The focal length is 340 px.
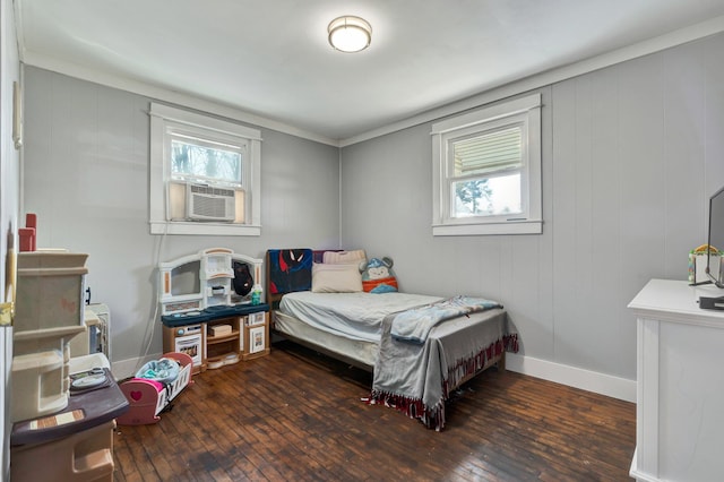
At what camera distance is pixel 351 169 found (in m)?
4.60

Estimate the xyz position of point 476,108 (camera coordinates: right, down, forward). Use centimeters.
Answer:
(113, -130, 329)

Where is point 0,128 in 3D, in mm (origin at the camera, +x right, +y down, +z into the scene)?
(-1194, -372, 1107)

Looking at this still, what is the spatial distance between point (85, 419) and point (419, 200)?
3250 mm

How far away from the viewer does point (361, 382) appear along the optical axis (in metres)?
2.84

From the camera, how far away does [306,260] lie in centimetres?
410

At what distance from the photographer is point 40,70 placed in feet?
8.46

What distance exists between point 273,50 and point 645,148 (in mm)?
2799

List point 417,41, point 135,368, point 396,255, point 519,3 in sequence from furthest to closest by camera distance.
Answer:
1. point 396,255
2. point 135,368
3. point 417,41
4. point 519,3

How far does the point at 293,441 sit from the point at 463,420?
1.09 m

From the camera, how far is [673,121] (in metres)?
2.31

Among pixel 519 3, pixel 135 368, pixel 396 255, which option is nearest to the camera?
pixel 519 3

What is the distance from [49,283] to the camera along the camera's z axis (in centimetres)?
128

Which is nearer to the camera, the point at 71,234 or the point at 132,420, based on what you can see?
the point at 132,420

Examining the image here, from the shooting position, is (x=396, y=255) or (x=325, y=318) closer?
(x=325, y=318)

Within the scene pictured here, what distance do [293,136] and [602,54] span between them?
10.4 feet

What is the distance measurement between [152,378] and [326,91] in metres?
2.76

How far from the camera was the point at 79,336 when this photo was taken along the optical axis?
2.08 m

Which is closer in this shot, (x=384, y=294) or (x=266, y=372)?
(x=266, y=372)

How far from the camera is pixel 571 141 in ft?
8.98

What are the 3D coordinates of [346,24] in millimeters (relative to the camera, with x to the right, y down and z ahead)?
(-98, -1387, 2146)

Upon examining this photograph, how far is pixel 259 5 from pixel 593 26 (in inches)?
84.6

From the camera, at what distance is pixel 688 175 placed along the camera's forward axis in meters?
2.25
